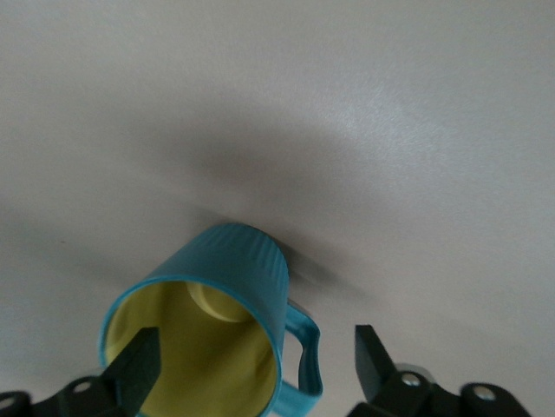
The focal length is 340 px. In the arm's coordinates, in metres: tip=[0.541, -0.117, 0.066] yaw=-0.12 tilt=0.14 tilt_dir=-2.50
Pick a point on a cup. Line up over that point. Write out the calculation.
Cup: at (218, 322)
Going straight down, the gripper lands at: (273, 273)
Error right in the image ≈ -0.038 m
Error up in the image ≈ -0.033 m
Image right, in the arm's axes = (cos(yaw), sin(yaw)) = (cos(-0.12), sin(-0.12)) = (0.993, -0.120)
Image up, in the arm's axes = (-sin(yaw), cos(yaw)) = (0.120, 0.993)
Move = error right * image right + error up * image up = -0.038 * (0.993, -0.120) + (-0.033) * (0.120, 0.993) = (-0.042, -0.028) m
Target = tip + move = (0.541, -0.117) + (-0.042, -0.028) = (0.499, -0.145) m
Distance to move = sqrt((-0.042)^2 + (-0.028)^2) = 0.050 m
Lined up to begin with (within 0.02 m)? 0.050 >= 0.02, so no
